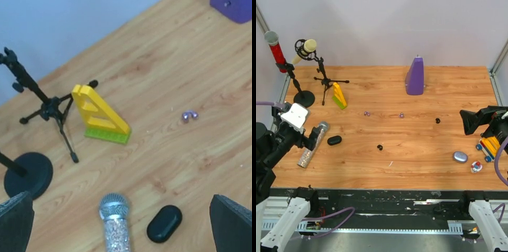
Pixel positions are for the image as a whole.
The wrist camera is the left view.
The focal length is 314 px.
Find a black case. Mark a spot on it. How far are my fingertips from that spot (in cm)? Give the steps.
Where the fingertips would meet: at (121, 200), depth ≈ 14.9 cm
Black case: at (165, 222), depth ≈ 48.9 cm
Forward = object depth − fingertip depth = 48.9 − 14.9 = 34.0 cm
Right of the fingertips ≈ 6.5 cm
Down from the fingertips ≈ 7.5 cm
Total distance = √(forward² + right² + down²) = √(34.0² + 6.5² + 7.5²) = 35.4 cm
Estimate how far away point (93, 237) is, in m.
0.543
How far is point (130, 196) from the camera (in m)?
0.555
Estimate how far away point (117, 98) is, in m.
0.662
